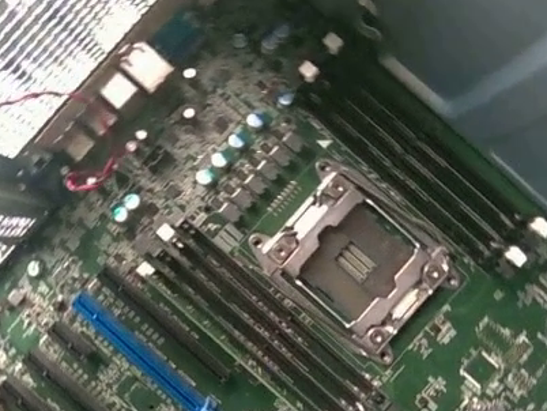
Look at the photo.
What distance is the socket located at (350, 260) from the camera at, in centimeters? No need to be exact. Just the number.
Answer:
30
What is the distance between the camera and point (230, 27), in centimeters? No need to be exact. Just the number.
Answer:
31
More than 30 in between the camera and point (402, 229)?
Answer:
No.
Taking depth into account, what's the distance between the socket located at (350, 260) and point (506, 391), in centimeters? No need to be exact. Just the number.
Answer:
11
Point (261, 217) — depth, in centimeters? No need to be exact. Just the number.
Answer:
30
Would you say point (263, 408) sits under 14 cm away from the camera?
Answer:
No.
